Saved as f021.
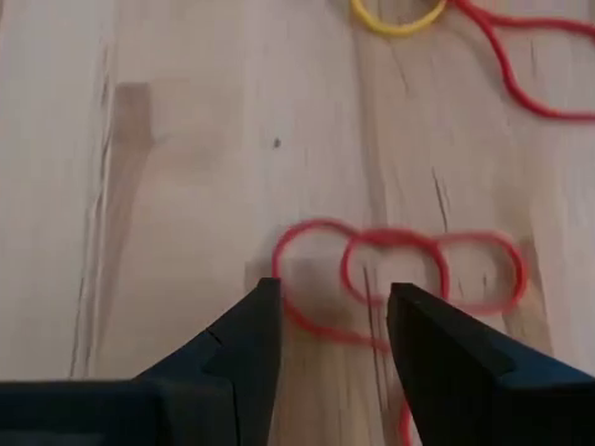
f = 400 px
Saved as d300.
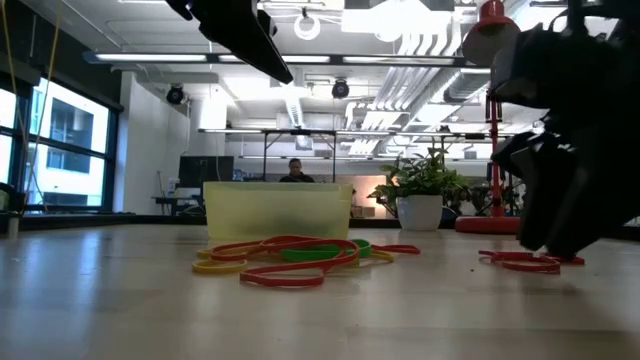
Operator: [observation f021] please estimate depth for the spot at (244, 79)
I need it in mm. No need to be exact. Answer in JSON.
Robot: {"answer_mm": 133}
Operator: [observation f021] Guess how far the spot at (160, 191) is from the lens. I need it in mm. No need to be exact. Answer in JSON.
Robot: {"answer_mm": 125}
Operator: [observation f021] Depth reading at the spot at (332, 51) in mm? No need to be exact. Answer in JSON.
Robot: {"answer_mm": 135}
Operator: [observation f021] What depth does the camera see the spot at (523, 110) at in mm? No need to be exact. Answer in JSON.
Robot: {"answer_mm": 127}
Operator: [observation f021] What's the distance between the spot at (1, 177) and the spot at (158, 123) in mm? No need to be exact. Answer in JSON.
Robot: {"answer_mm": 53}
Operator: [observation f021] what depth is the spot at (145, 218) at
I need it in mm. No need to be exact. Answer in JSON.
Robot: {"answer_mm": 123}
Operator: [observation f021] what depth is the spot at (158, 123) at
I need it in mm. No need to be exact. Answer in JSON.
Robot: {"answer_mm": 131}
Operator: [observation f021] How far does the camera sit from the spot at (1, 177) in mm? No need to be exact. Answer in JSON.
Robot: {"answer_mm": 129}
